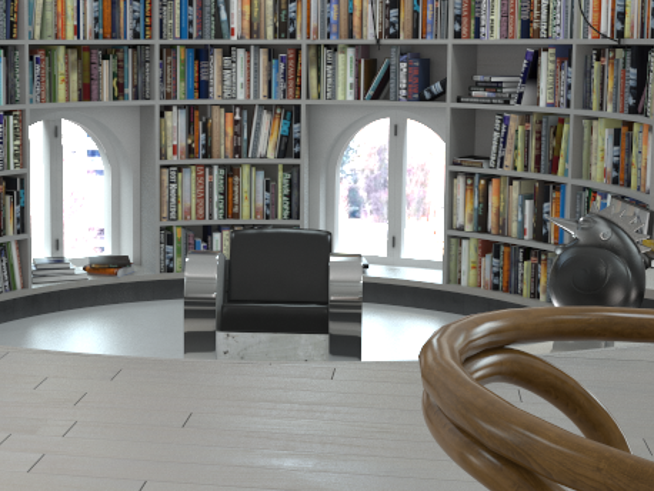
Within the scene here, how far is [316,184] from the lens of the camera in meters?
8.44

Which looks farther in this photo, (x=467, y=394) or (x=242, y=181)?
(x=242, y=181)

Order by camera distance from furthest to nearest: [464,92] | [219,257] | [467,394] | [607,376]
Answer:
[464,92], [219,257], [607,376], [467,394]

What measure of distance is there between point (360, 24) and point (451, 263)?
1579mm

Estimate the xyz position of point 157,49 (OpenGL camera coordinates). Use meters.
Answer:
(-1.05, 1.23, -7.81)

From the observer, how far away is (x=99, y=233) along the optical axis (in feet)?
90.7

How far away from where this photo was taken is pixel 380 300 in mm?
8111

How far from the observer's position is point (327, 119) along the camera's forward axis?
8365mm

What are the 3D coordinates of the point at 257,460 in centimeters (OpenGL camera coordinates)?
(-16, -49, -294)

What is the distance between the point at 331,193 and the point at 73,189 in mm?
19178

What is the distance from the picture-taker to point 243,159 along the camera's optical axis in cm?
807

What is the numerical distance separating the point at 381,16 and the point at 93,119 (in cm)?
195

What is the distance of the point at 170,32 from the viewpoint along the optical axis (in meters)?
7.87

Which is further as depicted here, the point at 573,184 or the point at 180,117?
the point at 180,117

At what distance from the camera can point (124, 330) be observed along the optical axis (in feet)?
23.7

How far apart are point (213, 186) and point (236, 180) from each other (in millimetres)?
152

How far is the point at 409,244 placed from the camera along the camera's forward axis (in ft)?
104

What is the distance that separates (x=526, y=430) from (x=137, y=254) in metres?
7.63

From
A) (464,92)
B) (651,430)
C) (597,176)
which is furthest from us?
(464,92)

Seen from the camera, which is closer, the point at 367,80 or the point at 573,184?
the point at 573,184

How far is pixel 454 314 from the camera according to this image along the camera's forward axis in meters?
7.85

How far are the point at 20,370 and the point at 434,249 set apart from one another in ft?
93.3

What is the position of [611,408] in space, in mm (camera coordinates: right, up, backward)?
(738, -426, -3451)
